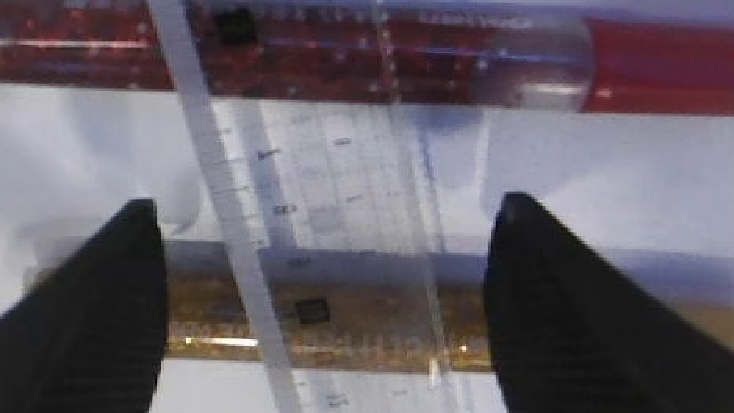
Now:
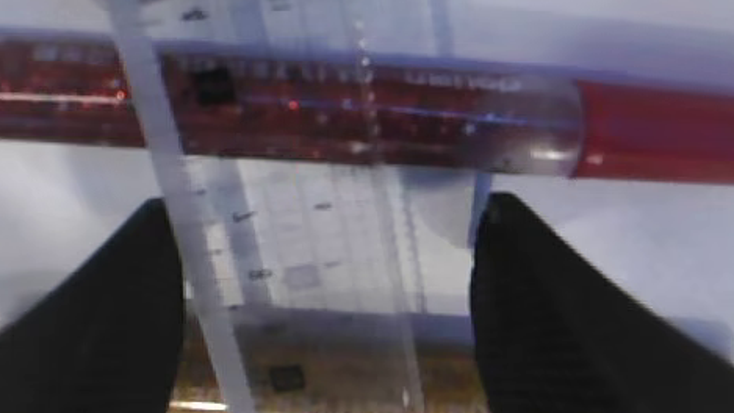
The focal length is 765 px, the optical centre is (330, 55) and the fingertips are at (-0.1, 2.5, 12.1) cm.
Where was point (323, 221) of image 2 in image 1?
[343, 156]
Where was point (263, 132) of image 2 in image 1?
[284, 72]
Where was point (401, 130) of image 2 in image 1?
[416, 68]
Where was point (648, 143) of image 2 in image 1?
[657, 76]
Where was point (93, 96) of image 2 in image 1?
[122, 41]
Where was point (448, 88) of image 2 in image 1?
[460, 26]
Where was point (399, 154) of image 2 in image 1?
[415, 91]
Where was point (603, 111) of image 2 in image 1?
[613, 49]
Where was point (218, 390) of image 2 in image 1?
[248, 325]
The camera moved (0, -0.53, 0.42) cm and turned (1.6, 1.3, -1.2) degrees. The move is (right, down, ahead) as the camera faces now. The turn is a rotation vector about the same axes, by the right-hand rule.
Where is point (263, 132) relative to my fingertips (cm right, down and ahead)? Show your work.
In image 1: (284, 72)
Lens distortion: small
Corrected for the turn = (284, 72) rotated by (-1.6, -1.3, 1.2) degrees = (266, 92)
Disparity in y = 92 − 132 = -40 px
Pixels from centre = 92 − 55 = 37 px
Depth = (focal length × move down − pixels from centre × move ahead) / disparity = (765 × (-0.53) − 37 × 0.42) / (-40) = (-405.45 − 15.54) / (-40) = -420.99 / (-40) = 10.5 cm
Right of the camera = (x − centre x) × depth / focal length = (263 − 330) × 10.5 / 765 = -0.9 cm
Down from the camera = (y − centre y) × depth / focal length = (132 − 55) × 10.5 / 765 = 1.1 cm
From the fingertips = (right, down, depth) − fingertips = (-0.9, 1.1, 10.5) − (-0.1, 2.5, 12.1) = (-0.8, -1.4, -1.6) cm
Between the fingers? no
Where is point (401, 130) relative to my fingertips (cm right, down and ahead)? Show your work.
In image 1: (416, 68)
Lens distortion: small
Corrected for the turn = (416, 68) rotated by (-1.6, -1.3, 1.2) degrees = (398, 91)
Disparity in y = 91 − 130 = -39 px
Pixels from centre = 91 − 55 = 36 px
Depth = (focal length × move down − pixels from centre × move ahead) / disparity = (765 × (-0.53) − 36 × 0.42) / (-39) = (-405.45 − 15.12) / (-39) = -420.57 / (-39) = 10.8 cm
Right of the camera = (x − centre x) × depth / focal length = (401 − 330) × 10.8 / 765 = 1.0 cm
Down from the camera = (y − centre y) × depth / focal length = (130 − 55) × 10.8 / 765 = 1.1 cm
From the fingertips = (right, down, depth) − fingertips = (1.0, 1.1, 10.8) − (-0.1, 2.5, 12.1) = (1.1, -1.4, -1.3) cm
Between the fingers? no
